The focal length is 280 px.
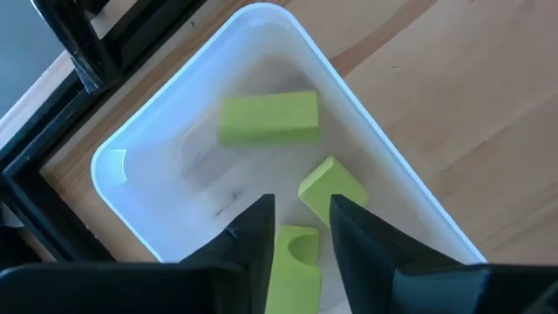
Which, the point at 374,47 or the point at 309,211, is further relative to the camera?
the point at 309,211

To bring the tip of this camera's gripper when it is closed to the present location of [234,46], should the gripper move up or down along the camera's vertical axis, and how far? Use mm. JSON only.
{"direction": "up", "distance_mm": 72}

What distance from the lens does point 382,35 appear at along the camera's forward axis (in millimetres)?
175

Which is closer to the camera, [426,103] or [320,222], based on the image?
[426,103]

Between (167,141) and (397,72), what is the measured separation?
6.25 inches

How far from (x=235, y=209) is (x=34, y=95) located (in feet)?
0.548

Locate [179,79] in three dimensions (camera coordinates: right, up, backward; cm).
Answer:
(-4.7, 3.6, -12.9)

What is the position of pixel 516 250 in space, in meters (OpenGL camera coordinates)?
(0.160, -0.062, -0.189)

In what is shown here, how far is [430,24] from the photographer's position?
0.171 metres

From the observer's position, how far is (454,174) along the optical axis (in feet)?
0.608

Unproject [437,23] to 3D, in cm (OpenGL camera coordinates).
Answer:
(9.6, 8.3, -17.1)

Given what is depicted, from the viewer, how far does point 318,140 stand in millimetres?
191

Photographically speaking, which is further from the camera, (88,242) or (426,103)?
(88,242)

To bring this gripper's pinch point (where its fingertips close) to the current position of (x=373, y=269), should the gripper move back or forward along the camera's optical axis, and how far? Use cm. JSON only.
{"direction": "back", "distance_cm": 3.9}

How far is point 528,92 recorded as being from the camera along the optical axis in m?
0.172

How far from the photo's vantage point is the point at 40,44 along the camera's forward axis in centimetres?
20.2

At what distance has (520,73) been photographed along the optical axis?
0.559ft

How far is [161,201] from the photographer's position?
192 mm

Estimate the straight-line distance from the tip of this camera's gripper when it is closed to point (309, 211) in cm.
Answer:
9.3

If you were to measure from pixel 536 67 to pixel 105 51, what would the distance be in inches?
10.34

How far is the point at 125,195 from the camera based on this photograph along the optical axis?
0.503 feet

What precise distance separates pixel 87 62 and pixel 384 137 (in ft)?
0.565

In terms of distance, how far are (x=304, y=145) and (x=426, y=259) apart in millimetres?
137

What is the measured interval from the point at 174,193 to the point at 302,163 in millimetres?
96

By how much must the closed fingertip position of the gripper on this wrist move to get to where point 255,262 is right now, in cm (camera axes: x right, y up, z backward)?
(-1.6, -0.3, 4.9)
